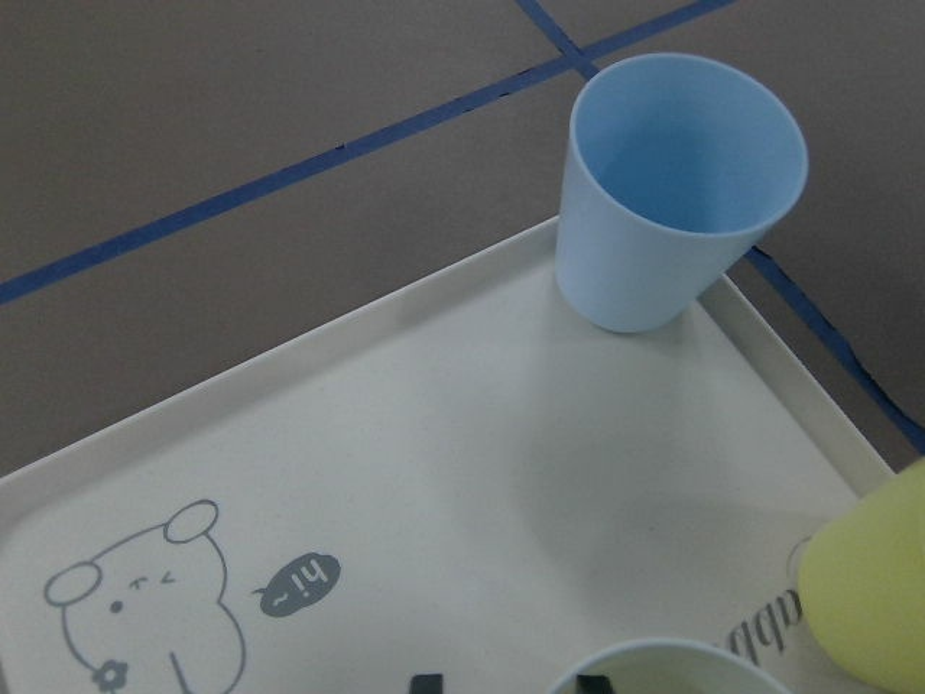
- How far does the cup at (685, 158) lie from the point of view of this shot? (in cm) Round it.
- About 25 cm.
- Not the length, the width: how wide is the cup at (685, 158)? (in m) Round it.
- Probably around 0.10 m.
